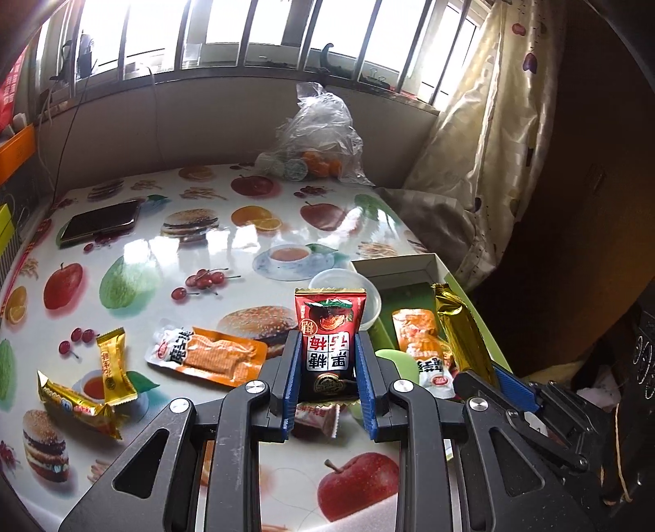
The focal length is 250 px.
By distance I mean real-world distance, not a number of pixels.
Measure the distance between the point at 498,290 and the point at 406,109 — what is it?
2.378 ft

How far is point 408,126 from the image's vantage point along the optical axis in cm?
61.8

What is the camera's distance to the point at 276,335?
0.25m

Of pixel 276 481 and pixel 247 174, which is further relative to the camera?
pixel 247 174

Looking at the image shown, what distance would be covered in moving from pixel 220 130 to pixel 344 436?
58.9cm

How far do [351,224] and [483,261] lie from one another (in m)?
0.44

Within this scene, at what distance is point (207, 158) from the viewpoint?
48.6 cm

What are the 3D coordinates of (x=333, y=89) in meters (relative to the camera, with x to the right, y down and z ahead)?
(0.018, -0.441, 0.479)

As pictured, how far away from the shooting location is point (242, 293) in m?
0.28

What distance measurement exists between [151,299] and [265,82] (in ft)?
1.59

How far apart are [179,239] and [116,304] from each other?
13.1cm

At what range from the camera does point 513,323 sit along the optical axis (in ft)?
2.50

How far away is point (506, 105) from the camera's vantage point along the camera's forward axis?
0.42 m

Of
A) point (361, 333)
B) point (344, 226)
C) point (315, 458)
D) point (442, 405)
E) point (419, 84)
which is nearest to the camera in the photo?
point (442, 405)

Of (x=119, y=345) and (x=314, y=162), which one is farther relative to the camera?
(x=314, y=162)

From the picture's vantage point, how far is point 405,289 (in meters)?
0.33

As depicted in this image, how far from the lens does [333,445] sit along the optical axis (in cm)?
18.7

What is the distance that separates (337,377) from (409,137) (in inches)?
29.55

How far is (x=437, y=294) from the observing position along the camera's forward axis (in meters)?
0.15

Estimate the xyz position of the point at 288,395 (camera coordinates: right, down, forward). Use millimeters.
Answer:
(-12, 40, 76)

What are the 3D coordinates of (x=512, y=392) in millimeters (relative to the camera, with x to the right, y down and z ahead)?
(126, 79, 122)

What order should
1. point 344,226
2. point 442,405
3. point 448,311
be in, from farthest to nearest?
point 344,226 > point 448,311 > point 442,405

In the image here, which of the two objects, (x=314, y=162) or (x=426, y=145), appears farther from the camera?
(x=426, y=145)
